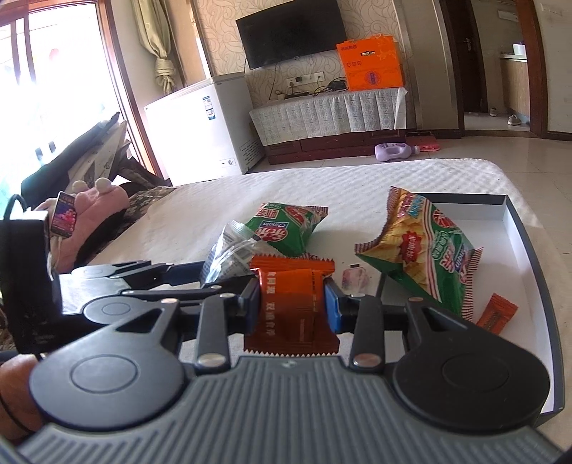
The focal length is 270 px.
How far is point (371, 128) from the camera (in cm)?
182.4
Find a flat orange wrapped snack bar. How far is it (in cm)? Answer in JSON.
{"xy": [290, 307], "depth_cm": 11.9}
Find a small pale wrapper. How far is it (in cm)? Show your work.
Location: (354, 278)
Edges: (341, 276), (369, 282)
Span in the image = √((369 - 341)² + (282 - 276)²) = 29 px
True span ≈ 3.4 cm
Distance from the camera = focal length · true span / span in the image = 270 · 3.4 / 29 = 31.7 cm
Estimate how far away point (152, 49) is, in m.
2.103
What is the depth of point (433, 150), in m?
1.738
